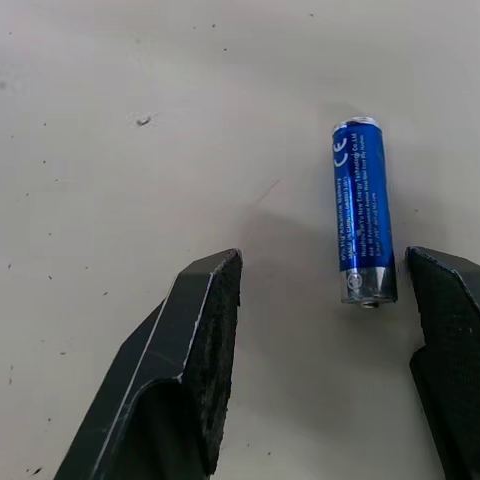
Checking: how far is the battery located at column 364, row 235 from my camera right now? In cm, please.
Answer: 9.7 cm
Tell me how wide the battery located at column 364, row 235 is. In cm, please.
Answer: 1.3 cm
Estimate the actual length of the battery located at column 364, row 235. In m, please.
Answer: 0.051 m
